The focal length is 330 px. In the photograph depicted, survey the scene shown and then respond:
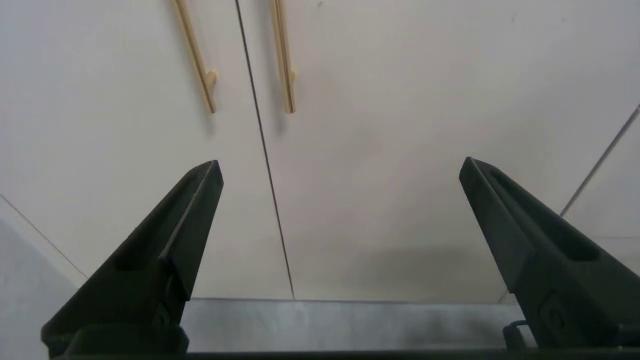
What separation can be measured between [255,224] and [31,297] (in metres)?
0.442

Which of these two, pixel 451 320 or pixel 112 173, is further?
pixel 451 320

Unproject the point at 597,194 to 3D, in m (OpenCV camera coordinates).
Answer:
(0.355, 0.013, 0.410)

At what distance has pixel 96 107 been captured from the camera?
1.127 ft

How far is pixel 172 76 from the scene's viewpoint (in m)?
0.313

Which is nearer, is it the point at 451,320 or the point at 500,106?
the point at 500,106

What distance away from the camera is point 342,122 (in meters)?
0.345

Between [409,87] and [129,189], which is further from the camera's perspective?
[129,189]

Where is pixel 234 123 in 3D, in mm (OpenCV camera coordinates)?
(-91, -66, 352)

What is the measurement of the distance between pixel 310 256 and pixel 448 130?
310 mm

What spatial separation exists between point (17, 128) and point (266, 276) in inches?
16.33

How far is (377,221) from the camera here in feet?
1.534

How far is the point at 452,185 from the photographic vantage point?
0.408 metres

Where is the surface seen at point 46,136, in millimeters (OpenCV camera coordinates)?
(-317, -56, 376)

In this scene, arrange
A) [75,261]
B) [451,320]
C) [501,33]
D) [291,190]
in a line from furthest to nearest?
[451,320], [75,261], [291,190], [501,33]

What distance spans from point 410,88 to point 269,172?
0.636 feet

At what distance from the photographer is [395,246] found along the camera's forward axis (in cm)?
51.4

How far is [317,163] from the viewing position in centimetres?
39.0

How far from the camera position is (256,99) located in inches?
12.95

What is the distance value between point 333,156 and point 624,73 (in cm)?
28.5

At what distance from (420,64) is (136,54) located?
0.854 ft

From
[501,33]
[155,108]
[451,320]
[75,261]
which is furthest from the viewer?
[451,320]

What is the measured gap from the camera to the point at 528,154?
366mm
